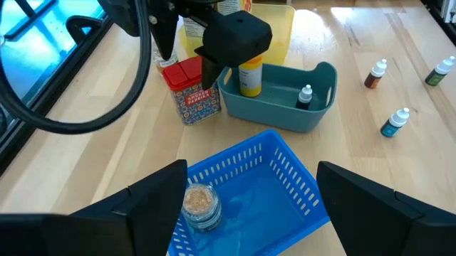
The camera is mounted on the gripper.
Q1. Were both items moved onto the same ray from the camera without changing their distances, which would be the occluded one, the small jar located at [201, 206] or the dropper bottle located at [377, 72]?
A1. The dropper bottle

Q2. If the yellow bottle located at [251, 68] and the dropper bottle located at [377, 72] are sorted by x with reverse=True, which ends up last, the dropper bottle located at [377, 72] or the yellow bottle located at [251, 68]?
A2. The yellow bottle

Q3. Would an on-camera flash light the yellow bottle located at [251, 68] more strongly than the small jar located at [201, 206]?
A3. No

Q4. Which side border of the image, right or left, has less space between it and the dropper bottle located at [377, 72]?
A4. Right

Q5. In a Cartesian frame with y pointing up over the image, would subtracting the y of the yellow bottle located at [251, 68] from the y of the small jar located at [201, 206] give a negative or positive number?
A5. Negative

